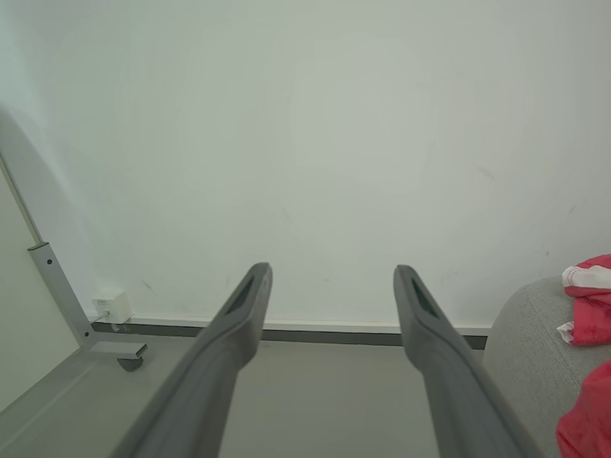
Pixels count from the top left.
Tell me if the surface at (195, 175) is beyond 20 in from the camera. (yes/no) Yes
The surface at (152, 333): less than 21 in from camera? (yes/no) No
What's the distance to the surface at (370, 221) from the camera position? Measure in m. 0.684 m
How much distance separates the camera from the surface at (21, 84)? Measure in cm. 82.7 cm
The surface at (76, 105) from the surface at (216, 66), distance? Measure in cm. 39.7 cm
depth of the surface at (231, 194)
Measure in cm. 76.2 cm
